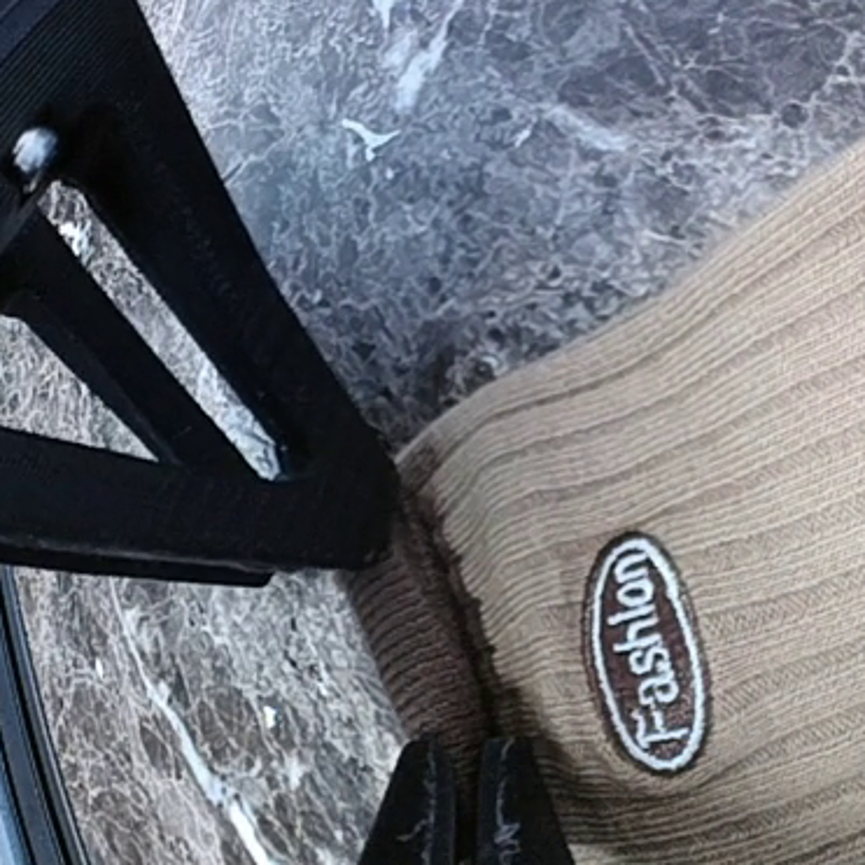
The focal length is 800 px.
The sideways direction that takes the gripper away from the oval badge at x=637, y=626 is left.
best vertical move in the frame to get away from the oval badge at x=637, y=626: down
